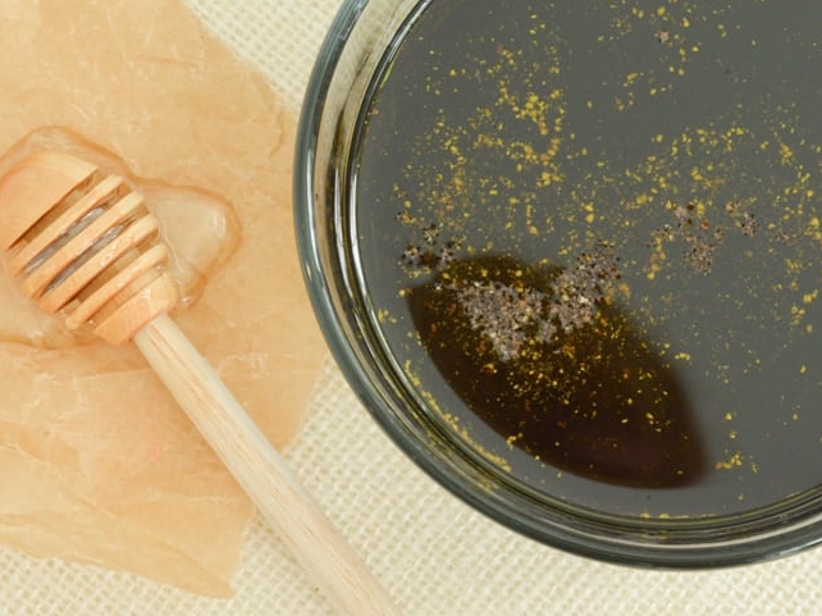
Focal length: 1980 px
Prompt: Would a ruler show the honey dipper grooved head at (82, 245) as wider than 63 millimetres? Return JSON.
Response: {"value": false}

